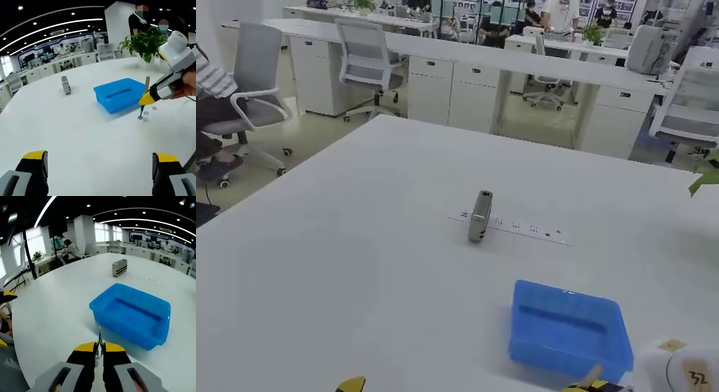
1. How far is pixel x=136, y=128 away from pixel x=81, y=69?
(A) 32 inches (B) 62 inches
(A) 32 inches
2. For this image, determine the depth of the rounded white housing seen at x=179, y=49.
(A) 13 inches (B) 5 inches (C) 8 inches
(B) 5 inches
3. Please determine how far apart pixel x=81, y=99 and the rounded white housing seen at x=179, y=49 are.
(A) 65 inches (B) 15 inches (C) 31 inches
(B) 15 inches
